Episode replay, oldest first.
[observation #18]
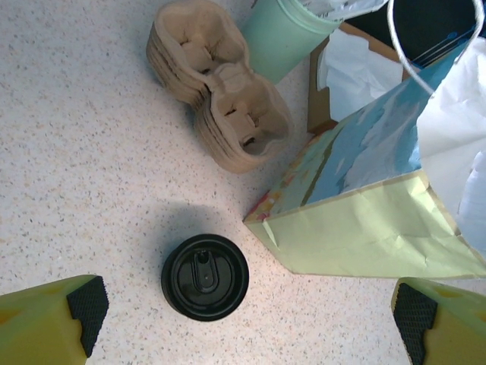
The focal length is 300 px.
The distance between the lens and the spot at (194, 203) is 397 mm.
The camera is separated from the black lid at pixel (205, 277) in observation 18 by 328 mm.
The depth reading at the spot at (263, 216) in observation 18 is 377 mm.
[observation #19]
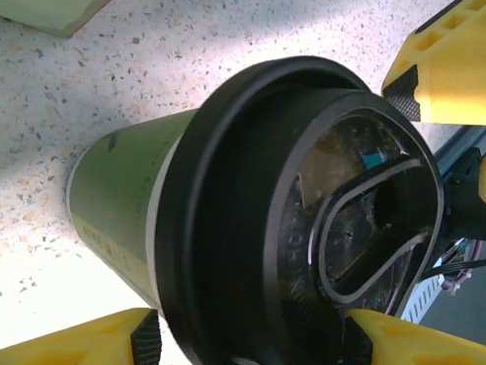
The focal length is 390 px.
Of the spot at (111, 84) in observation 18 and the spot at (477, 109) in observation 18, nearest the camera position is the spot at (477, 109) in observation 18.
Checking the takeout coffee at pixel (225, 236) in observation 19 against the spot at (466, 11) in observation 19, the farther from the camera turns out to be the spot at (466, 11) in observation 19.
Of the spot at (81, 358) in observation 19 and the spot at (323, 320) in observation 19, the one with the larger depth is the spot at (323, 320) in observation 19.
